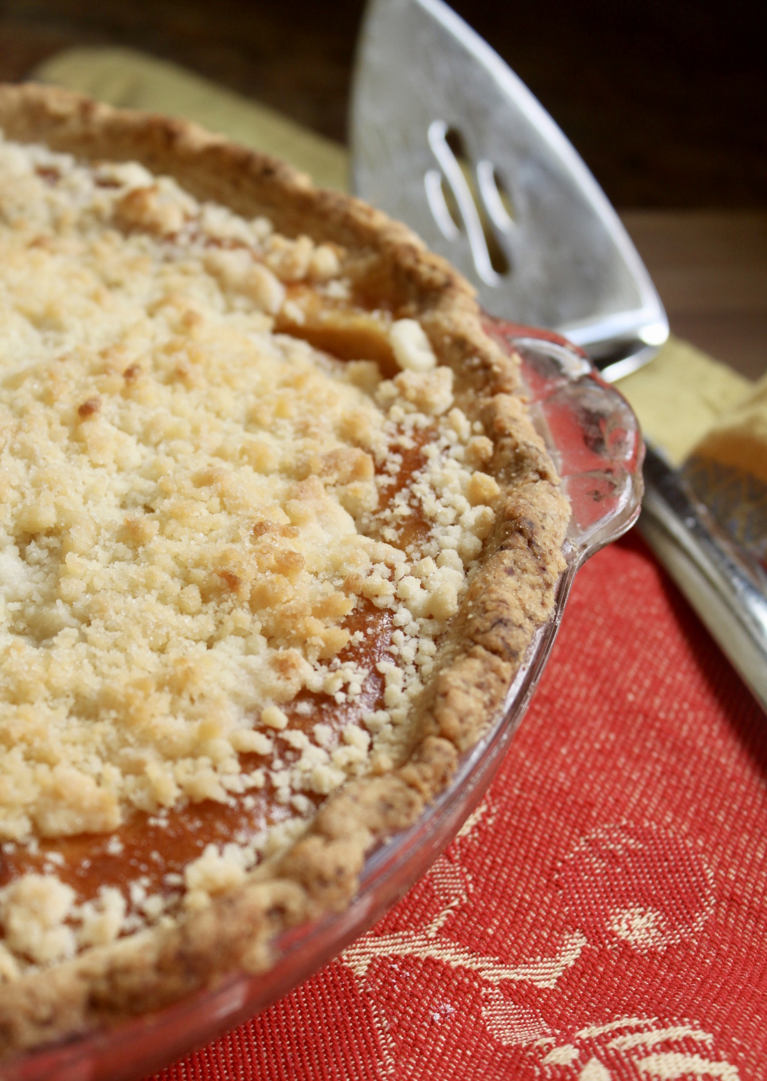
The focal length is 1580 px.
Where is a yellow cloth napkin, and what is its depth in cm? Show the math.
Position in the image: (250, 123)
Edges: (60, 53), (719, 415)
Size in pixels = √((719 - 60)² + (415 - 53)²) = 752 px
Physical size ≈ 27.0 cm
Distance = focal length · physical size / size in pixels = 1580 · 27.0 / 752 = 56.7 cm
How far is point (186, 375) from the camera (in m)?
0.382
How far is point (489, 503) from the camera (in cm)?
36.9
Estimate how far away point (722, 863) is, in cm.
37.6
